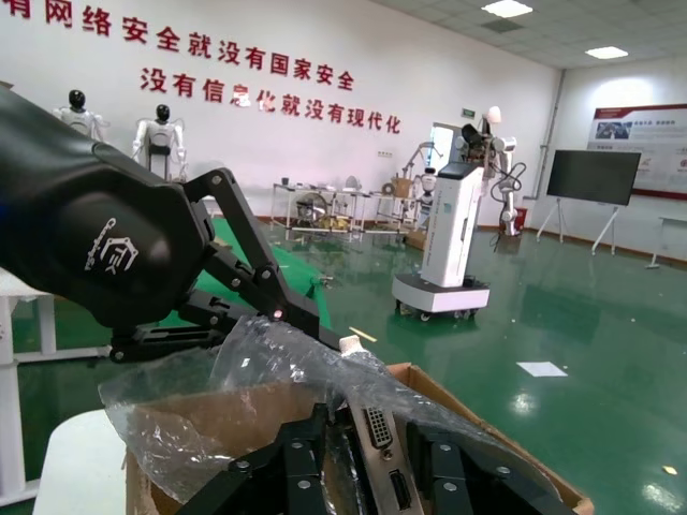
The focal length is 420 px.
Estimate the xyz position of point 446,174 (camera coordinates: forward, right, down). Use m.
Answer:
(3.217, 0.768, -0.657)

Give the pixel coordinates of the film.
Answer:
(268,370)

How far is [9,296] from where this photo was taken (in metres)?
1.08

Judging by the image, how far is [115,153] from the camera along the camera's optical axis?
20.1 centimetres

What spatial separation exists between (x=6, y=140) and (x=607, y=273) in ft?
23.32

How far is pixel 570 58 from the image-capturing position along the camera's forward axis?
736.9cm

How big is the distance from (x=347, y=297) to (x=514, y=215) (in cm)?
154.4

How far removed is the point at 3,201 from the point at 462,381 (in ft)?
8.22

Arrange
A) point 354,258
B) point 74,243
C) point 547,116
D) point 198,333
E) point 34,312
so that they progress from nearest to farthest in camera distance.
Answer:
1. point 74,243
2. point 198,333
3. point 34,312
4. point 354,258
5. point 547,116

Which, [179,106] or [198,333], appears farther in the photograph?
[179,106]

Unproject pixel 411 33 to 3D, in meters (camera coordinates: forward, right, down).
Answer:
(6.642, 1.051, -3.605)

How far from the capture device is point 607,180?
7.09 m

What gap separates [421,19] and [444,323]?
547.9 cm

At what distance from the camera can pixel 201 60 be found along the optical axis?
5.58 metres

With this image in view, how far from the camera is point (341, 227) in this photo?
6.22 m

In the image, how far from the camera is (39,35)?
4.87m

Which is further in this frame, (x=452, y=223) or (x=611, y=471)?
(x=452, y=223)

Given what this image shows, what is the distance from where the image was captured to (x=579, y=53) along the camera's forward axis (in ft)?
23.30
